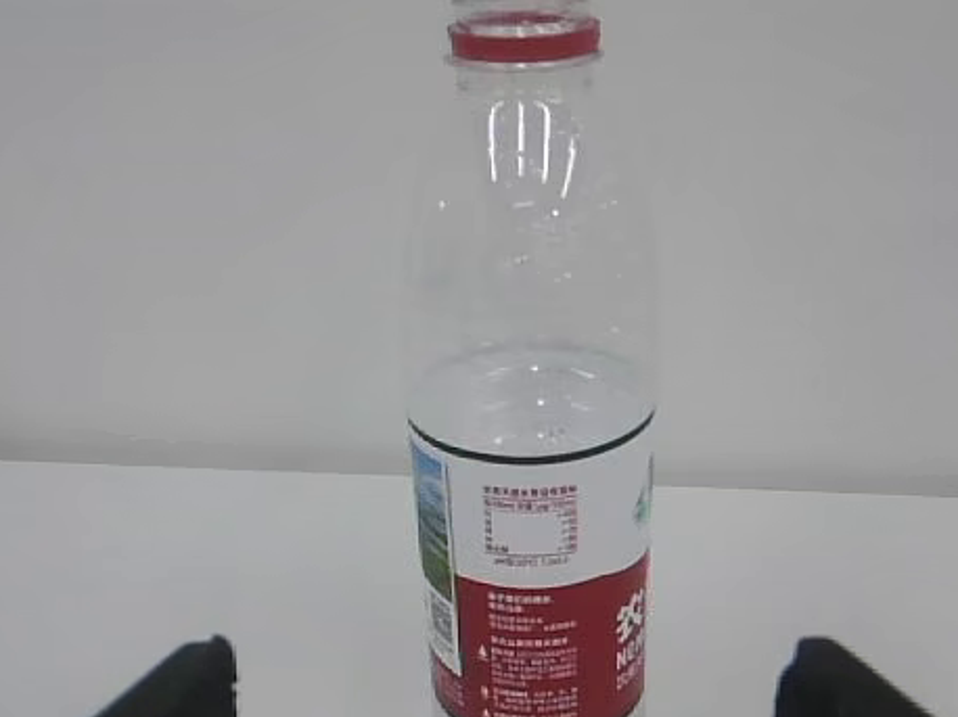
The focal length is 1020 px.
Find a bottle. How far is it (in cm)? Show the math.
Pixel: (530, 318)
Edge pixels: (408, 414), (651, 414)
Apparent size = 651 - 408 = 243 px
Physical size ~ 5.7 cm
Distance from the camera = focal length * physical size / apparent size = 1020 * 5.7 / 243 = 23.9 cm
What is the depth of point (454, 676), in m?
0.27
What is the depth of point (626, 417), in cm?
23.7
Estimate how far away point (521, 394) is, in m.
0.23
